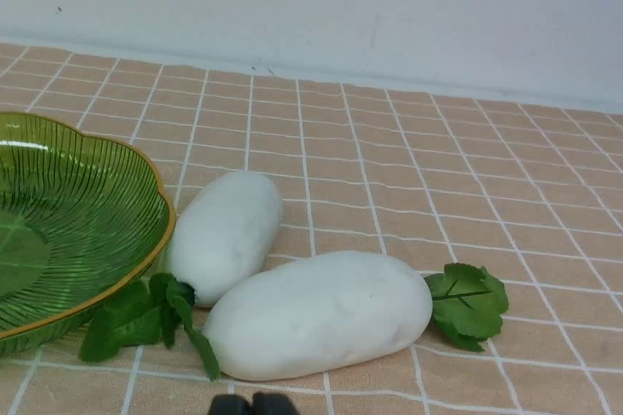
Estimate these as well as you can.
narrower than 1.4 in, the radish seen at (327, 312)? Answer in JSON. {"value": false}
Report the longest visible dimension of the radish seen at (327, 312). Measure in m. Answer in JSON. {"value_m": 0.112}
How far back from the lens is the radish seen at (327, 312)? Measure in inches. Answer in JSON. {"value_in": 11.7}
